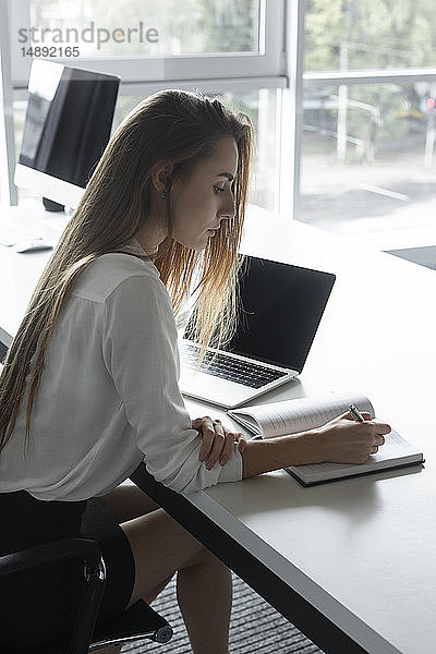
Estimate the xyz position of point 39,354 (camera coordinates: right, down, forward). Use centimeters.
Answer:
(-26, 4, 134)

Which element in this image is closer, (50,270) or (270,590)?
(270,590)

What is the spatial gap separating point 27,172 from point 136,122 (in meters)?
1.48

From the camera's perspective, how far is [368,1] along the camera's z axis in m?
4.34

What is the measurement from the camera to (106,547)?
56.0 inches

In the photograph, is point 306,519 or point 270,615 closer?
point 306,519

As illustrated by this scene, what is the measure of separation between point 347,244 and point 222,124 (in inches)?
45.5

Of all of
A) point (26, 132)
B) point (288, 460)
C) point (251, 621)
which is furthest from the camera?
point (26, 132)

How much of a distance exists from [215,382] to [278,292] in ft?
0.70

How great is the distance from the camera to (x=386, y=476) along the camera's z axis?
1.33 meters

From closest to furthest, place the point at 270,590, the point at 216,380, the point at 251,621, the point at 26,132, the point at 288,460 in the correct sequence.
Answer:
the point at 270,590
the point at 288,460
the point at 216,380
the point at 251,621
the point at 26,132

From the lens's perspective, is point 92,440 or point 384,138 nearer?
point 92,440

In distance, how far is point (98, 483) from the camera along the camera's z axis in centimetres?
138

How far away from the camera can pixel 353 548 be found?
3.74 ft

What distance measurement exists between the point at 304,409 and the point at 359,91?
10.6 feet

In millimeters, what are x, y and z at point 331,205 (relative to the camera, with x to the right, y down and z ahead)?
(558, -595, 4586)

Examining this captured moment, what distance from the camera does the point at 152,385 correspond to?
1258mm

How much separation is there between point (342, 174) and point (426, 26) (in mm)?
820

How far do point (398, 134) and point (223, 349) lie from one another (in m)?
3.07

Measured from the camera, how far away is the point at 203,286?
1640mm

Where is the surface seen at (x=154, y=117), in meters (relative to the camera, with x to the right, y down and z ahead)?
(-0.10, -0.31, 1.41)

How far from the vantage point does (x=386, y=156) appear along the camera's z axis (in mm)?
4574

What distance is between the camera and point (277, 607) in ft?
3.64
